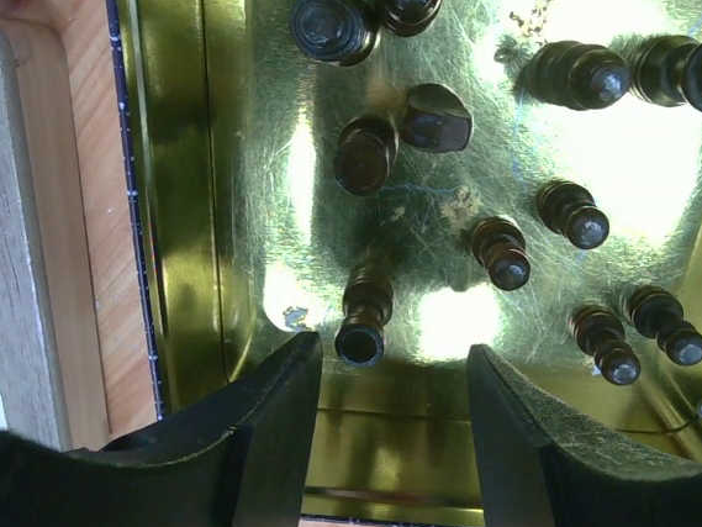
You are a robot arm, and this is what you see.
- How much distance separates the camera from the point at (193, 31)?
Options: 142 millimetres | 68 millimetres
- 142 millimetres
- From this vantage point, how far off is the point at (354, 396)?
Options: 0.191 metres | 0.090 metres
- 0.191 metres
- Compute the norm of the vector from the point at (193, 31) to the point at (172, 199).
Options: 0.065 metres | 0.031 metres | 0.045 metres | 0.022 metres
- 0.045 metres
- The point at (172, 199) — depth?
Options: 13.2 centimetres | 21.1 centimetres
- 13.2 centimetres
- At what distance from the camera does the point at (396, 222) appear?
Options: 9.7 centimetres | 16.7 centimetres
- 16.7 centimetres
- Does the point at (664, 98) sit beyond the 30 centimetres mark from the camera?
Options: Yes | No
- No
